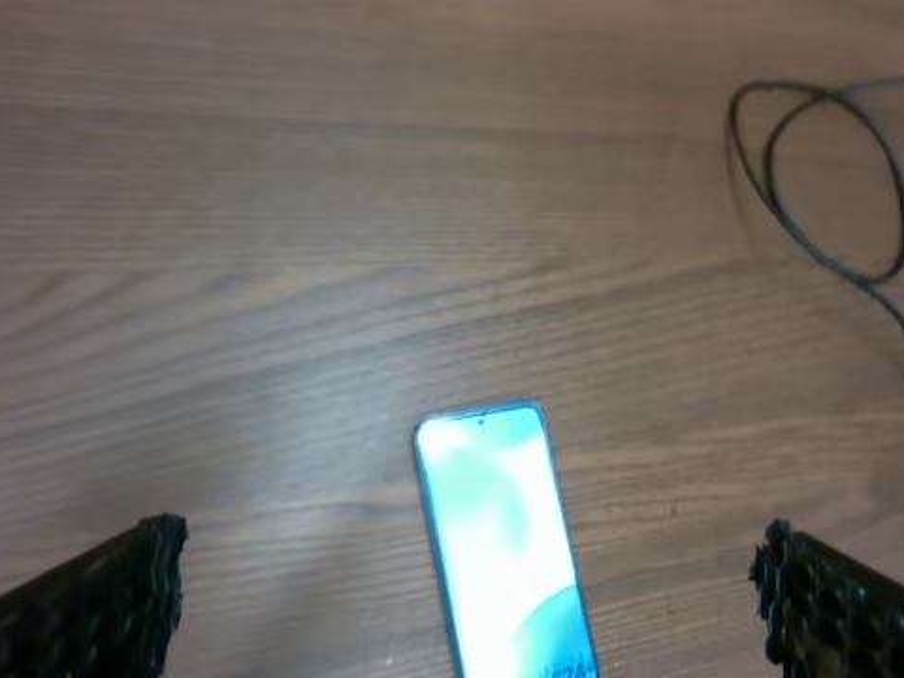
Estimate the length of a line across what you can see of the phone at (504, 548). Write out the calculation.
True size ≈ 7.3 cm
Endpoints: (438, 562), (567, 536)
Size in pixels = √((567 − 438)² + (562 − 536)²) = 132 px
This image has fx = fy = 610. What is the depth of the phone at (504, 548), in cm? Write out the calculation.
Depth = focal length × true size / size in pixels = 610 × 7.3 / 132 = 33.7 cm
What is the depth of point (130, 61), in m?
0.327
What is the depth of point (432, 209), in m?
0.369
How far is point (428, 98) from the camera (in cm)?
38.8
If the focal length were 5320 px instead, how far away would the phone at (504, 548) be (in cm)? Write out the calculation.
Depth = focal length × true size / size in pixels = 5320 × 7.3 / 132 = 294.2 cm
